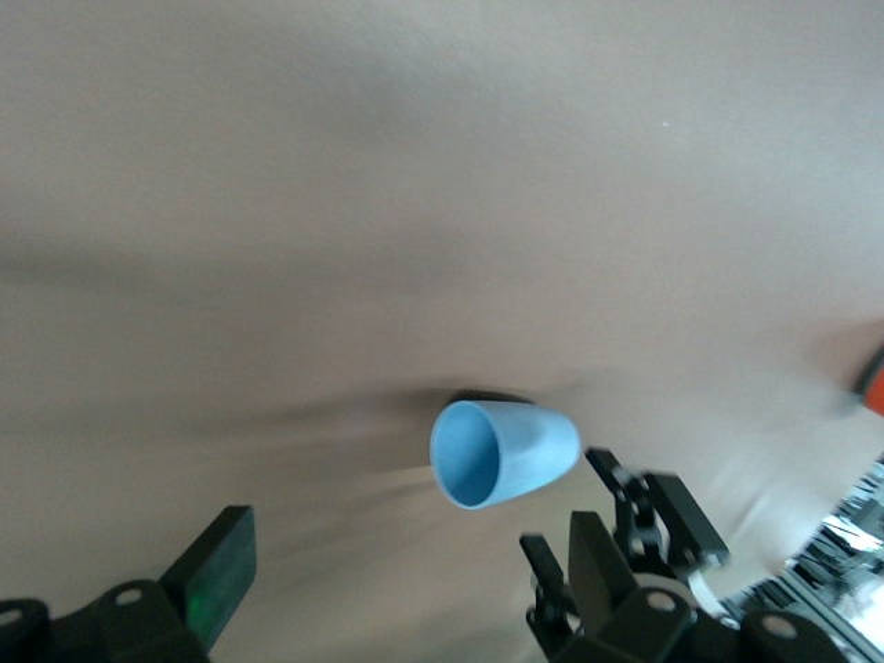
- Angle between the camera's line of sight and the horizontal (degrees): 46
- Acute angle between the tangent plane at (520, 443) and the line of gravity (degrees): 39
